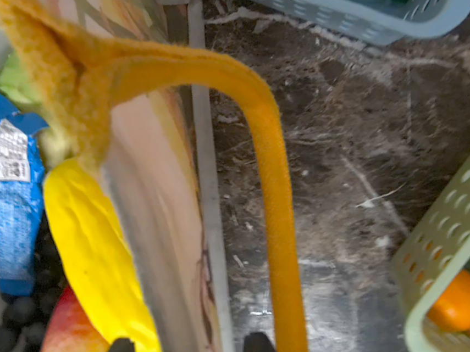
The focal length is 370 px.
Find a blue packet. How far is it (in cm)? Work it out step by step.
Position in the image: (10, 167)
Opposite edges: (3, 292), (12, 103)
Apparent span = √((12 − 3)² + (292 − 103)²) = 189 px
Real span ≈ 12.7 cm
Distance from the camera = focal length × real span ÷ apparent span = 370 × 12.7 ÷ 189 = 24.9 cm
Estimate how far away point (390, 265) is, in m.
0.25
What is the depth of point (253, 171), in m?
0.28
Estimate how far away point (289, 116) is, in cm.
27.3
